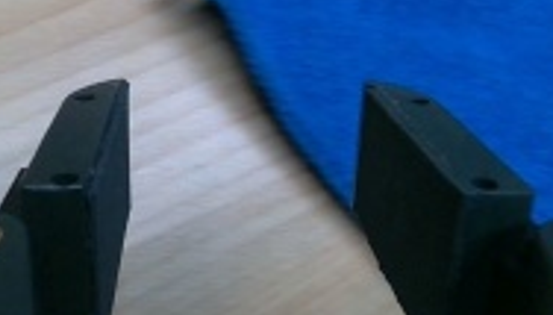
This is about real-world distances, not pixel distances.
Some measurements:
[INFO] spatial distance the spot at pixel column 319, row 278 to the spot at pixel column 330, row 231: 0.011 m
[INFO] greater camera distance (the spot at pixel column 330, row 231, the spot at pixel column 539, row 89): The spot at pixel column 539, row 89
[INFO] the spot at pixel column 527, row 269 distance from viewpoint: 0.076 m
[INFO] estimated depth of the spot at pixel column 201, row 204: 0.133 m
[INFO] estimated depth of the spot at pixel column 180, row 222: 0.130 m
